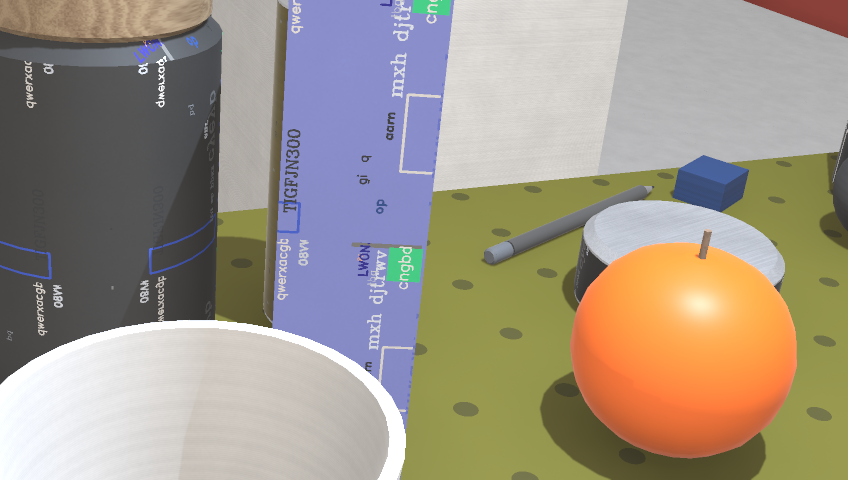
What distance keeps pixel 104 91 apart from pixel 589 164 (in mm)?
1590

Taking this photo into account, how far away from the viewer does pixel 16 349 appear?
35.6cm

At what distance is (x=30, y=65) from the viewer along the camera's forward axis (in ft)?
1.030

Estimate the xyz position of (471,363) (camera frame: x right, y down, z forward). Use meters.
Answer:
(0.018, 0.048, 0.450)

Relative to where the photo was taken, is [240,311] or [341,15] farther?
[240,311]

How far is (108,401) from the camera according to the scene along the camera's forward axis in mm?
238

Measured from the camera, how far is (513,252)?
535mm

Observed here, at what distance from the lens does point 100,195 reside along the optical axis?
0.332 meters

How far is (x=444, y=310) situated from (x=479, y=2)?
1222 mm

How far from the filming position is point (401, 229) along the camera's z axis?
0.988ft

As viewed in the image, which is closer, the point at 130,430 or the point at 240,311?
the point at 130,430

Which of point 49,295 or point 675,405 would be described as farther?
point 675,405

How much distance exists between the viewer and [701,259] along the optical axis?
1.275 feet

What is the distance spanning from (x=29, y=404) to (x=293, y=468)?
5.7cm

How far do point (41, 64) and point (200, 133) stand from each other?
52mm

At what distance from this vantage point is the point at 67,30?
1.026ft

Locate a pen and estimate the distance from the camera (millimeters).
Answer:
(560, 226), 559 millimeters

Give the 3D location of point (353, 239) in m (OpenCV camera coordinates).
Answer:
(-0.018, 0.000, 0.301)
